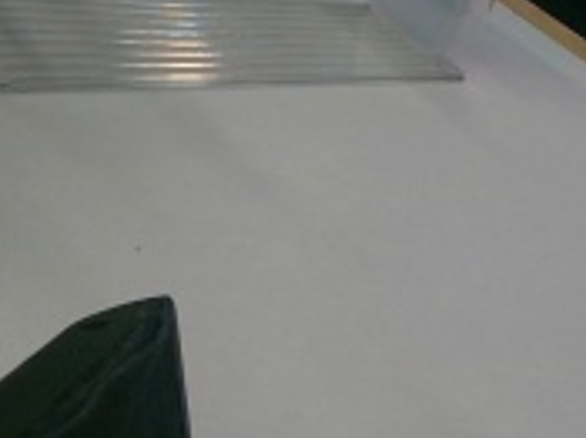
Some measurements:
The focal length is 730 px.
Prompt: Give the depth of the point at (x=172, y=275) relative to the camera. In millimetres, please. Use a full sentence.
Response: The point at (x=172, y=275) has a depth from the camera of 243 mm.

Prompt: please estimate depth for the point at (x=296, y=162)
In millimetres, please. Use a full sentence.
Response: Relative to the camera, the point at (x=296, y=162) sits at a depth of 313 mm.

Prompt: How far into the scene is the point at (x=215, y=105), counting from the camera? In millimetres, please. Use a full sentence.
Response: The distance between the lens and the point at (x=215, y=105) is 336 mm.

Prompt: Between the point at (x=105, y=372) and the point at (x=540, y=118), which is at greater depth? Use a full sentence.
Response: Seen from the camera, of the point at (x=105, y=372) and the point at (x=540, y=118) the further one is the point at (x=540, y=118).

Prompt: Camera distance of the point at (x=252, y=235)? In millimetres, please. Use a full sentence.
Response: Judging by eye, the point at (x=252, y=235) is 267 mm from the camera.

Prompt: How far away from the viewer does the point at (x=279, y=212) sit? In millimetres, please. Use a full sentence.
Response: The point at (x=279, y=212) lies at roughly 282 mm from the camera.

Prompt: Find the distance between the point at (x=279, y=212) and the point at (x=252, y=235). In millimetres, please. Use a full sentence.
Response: The point at (x=252, y=235) lies at a distance from the point at (x=279, y=212) of about 19 mm.

